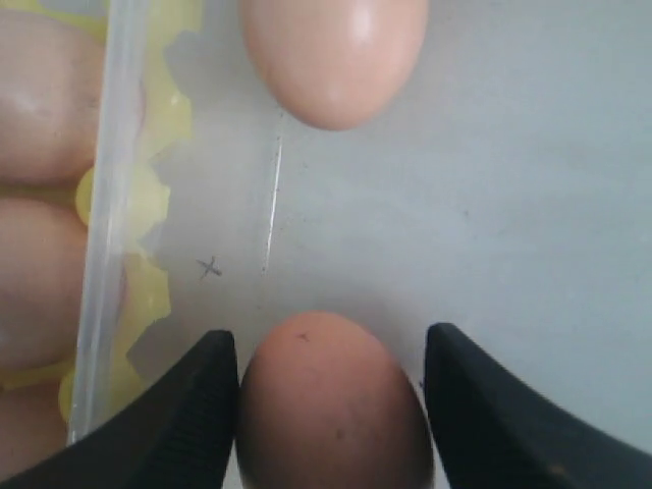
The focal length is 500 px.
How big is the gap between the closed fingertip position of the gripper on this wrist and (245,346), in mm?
45

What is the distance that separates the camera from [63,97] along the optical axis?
0.115 m

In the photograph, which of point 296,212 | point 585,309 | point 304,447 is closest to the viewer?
point 304,447

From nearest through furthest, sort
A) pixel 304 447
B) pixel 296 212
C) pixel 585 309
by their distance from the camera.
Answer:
pixel 304 447 → pixel 585 309 → pixel 296 212

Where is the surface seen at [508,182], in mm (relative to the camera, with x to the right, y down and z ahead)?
(46, -10, 125)

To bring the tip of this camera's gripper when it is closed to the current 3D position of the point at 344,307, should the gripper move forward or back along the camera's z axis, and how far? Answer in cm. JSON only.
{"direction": "forward", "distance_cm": 2.3}

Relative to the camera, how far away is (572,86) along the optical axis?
0.119 meters

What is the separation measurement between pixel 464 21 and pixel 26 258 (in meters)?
0.118

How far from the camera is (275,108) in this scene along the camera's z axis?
15.1cm

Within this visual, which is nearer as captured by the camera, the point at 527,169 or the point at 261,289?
the point at 527,169

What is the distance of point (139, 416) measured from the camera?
0.265 ft

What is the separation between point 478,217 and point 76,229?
9.8 cm

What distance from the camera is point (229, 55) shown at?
0.157 meters

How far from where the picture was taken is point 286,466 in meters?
0.093

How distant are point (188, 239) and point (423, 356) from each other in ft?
0.270

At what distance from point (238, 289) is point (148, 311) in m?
0.033

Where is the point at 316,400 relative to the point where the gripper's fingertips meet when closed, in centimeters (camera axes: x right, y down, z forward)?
(-0.3, 0.0, -2.3)

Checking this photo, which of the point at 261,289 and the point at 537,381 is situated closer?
the point at 537,381

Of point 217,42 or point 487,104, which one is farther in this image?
point 217,42

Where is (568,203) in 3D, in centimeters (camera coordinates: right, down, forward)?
(5.8, -0.5, 12.0)

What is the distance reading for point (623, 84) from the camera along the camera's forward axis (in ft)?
0.377

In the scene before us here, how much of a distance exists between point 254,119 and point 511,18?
0.249ft

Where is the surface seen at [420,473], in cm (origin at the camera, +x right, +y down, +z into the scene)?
(1.8, 4.7, 9.7)

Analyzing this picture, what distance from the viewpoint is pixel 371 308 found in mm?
140

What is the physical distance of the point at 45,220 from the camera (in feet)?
0.383

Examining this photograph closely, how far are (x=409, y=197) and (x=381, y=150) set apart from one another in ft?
0.050

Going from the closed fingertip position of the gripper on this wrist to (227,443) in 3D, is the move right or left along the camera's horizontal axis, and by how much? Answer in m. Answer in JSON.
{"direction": "left", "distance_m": 0.022}
